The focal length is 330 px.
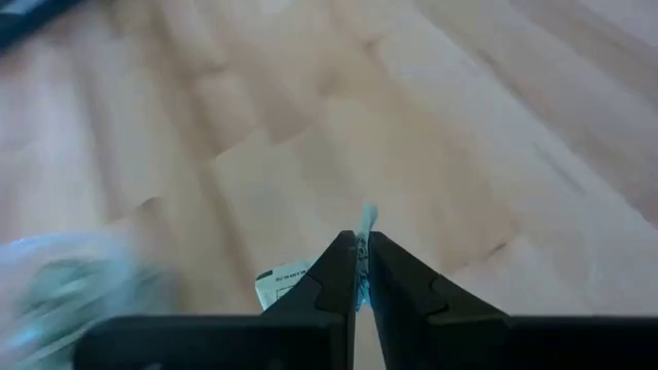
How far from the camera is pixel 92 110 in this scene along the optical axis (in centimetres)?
25.6

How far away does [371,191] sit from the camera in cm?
17.3

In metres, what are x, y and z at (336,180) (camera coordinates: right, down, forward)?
(0.002, -0.005, 0.180)

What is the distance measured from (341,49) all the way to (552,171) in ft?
0.46

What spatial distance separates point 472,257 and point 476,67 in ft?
0.35

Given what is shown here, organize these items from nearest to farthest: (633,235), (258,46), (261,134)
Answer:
(633,235) → (261,134) → (258,46)

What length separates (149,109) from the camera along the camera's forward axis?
0.787 ft

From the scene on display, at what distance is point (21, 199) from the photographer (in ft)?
0.77

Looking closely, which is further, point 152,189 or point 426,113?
point 152,189

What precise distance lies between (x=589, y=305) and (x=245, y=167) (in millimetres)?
179

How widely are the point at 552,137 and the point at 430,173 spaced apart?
0.201 feet

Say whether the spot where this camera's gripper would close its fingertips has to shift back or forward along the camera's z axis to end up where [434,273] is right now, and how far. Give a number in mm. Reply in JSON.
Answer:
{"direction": "back", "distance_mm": 33}

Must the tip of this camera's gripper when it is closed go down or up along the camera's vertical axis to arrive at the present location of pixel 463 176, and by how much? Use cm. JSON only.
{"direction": "up", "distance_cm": 2.6}

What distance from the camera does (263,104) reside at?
214 millimetres

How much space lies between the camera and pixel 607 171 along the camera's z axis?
151 mm

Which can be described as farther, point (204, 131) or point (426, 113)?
point (204, 131)

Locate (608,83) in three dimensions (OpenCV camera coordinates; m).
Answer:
(0.139, -0.053, 0.166)

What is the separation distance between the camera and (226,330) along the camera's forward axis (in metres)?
0.04

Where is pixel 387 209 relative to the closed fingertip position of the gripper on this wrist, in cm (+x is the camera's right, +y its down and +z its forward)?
(1.7, -0.9, 5.8)

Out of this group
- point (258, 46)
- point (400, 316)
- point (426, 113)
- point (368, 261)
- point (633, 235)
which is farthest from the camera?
point (258, 46)

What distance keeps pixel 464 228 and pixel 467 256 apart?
0.01m

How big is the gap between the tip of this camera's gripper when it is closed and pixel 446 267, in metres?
0.06

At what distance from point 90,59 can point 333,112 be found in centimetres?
23.4

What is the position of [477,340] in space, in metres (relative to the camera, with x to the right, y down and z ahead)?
(0.018, 0.018, 0.040)

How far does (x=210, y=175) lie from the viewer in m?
0.20

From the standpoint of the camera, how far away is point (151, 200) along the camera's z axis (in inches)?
8.00

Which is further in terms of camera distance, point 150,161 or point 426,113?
point 150,161
